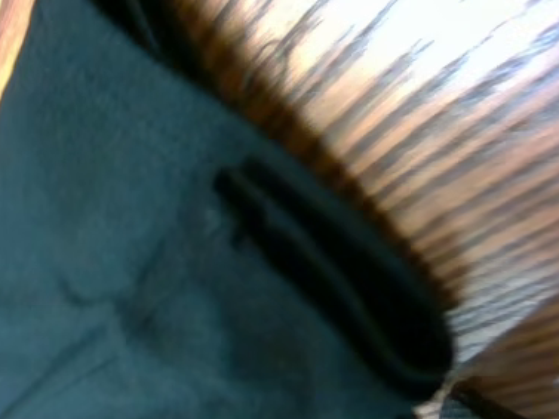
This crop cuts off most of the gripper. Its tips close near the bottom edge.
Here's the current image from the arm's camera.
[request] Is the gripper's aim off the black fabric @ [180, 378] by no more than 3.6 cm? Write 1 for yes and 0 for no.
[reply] 1
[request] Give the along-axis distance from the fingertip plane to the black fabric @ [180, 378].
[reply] Approx. 3.2 cm
